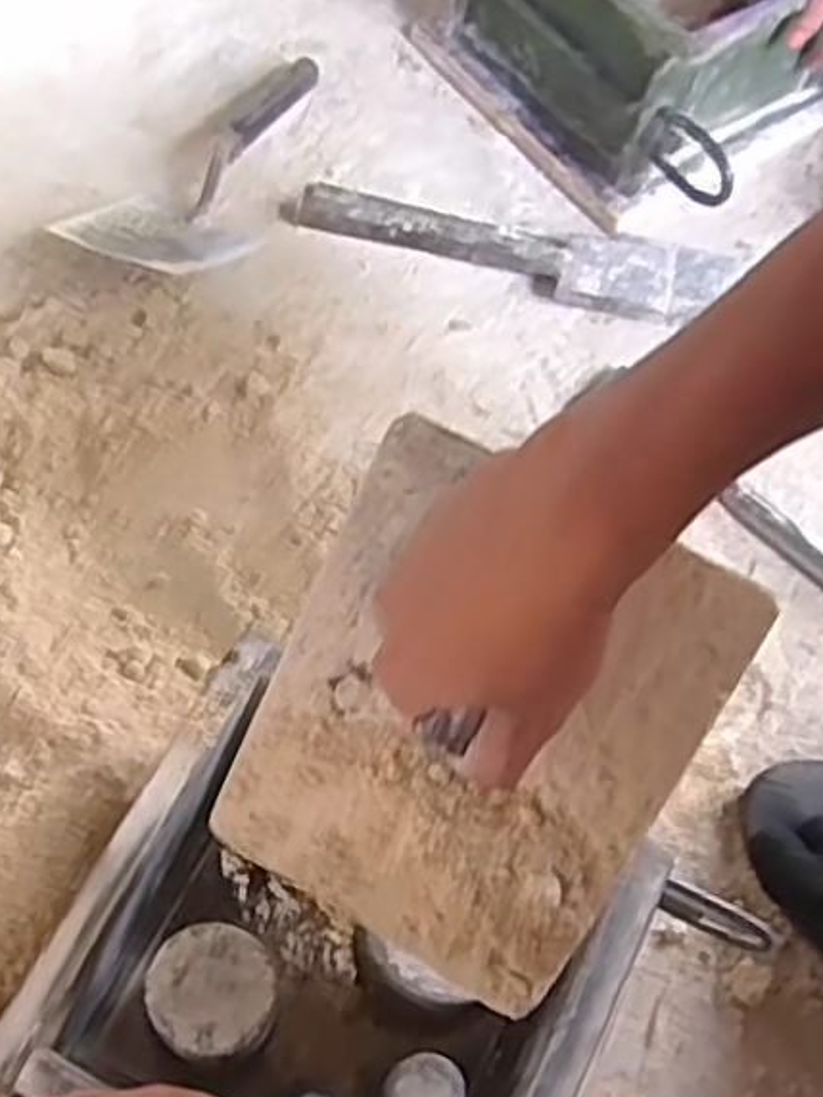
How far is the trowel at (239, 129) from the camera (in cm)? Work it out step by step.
Edge pixels: (62, 240), (318, 64)
Real span ≈ 22.9 cm
Span in the image = √((318 - 62)² + (240 - 64)²) = 311 px
Focal length ≈ 1110 px
Depth = focal length × real span / span in the image = 1110 × 22.9 / 311 = 81.7 cm
